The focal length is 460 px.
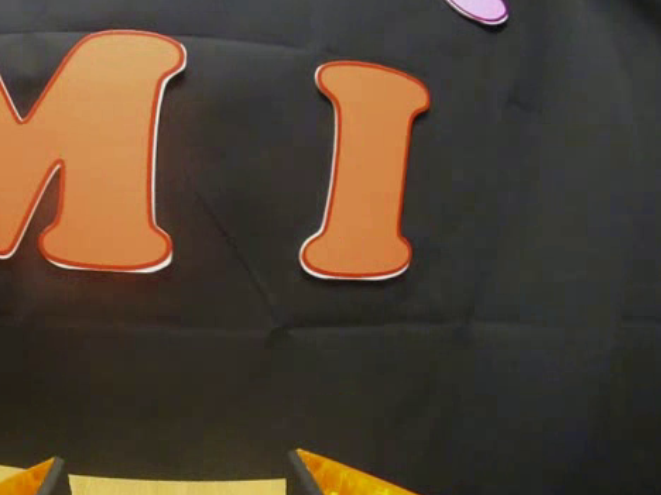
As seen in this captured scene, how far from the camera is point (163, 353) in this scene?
18.99 inches

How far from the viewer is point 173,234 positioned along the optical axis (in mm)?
460

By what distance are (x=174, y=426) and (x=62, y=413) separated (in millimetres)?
146

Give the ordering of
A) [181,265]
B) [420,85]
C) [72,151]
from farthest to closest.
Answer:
[420,85] → [181,265] → [72,151]

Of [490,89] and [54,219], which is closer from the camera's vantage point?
[54,219]

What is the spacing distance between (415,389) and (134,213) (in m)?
0.471

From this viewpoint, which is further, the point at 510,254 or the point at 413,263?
the point at 510,254

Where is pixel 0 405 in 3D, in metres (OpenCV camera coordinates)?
(-0.394, 0.234, 0.420)

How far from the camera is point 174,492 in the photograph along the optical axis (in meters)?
0.518

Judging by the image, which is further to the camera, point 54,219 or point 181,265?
point 181,265

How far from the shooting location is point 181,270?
0.470m

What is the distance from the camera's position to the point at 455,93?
0.582 m

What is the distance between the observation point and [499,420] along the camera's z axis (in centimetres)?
69.9

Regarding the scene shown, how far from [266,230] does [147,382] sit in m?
0.250

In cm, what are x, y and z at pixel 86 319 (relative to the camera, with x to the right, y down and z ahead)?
(-26.5, 9.3, 44.0)

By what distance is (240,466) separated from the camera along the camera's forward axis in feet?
1.840

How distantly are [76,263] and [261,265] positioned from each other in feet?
0.676

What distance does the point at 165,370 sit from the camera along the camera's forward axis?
488 millimetres

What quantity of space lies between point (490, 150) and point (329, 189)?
0.876 feet

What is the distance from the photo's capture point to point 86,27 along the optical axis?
0.396m

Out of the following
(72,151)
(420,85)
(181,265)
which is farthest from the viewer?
(420,85)

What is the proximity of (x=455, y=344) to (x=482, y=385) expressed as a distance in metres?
0.111

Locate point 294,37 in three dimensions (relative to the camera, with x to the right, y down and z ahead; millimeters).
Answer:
(-22, -281, 489)
